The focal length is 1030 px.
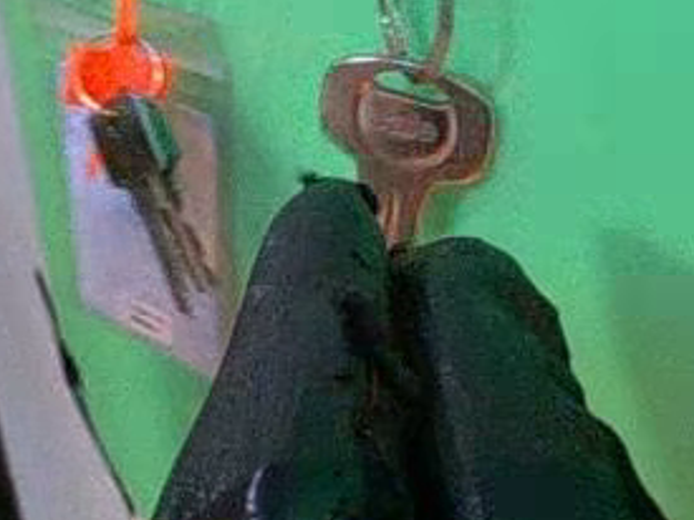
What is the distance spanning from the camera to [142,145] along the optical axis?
0.212 m

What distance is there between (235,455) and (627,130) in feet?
0.248

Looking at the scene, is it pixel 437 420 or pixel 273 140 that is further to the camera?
pixel 273 140

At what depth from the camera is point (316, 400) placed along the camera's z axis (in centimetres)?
6.9

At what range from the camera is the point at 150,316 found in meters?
0.266

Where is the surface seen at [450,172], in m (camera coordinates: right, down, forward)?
(0.015, -0.013, 0.151)

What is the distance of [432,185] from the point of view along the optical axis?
0.511 ft

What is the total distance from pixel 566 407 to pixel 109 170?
0.164 meters

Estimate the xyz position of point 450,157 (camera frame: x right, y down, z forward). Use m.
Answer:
(0.015, -0.015, 0.149)

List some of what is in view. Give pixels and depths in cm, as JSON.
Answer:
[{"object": "copper key", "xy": [407, 127], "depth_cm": 15.2}]

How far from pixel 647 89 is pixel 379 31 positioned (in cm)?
5.3

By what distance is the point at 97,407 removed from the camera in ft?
1.467

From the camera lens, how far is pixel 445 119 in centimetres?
14.7

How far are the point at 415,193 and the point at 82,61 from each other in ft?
0.314

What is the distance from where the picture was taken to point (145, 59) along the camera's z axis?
8.59 inches

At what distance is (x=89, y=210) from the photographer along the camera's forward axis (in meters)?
0.254
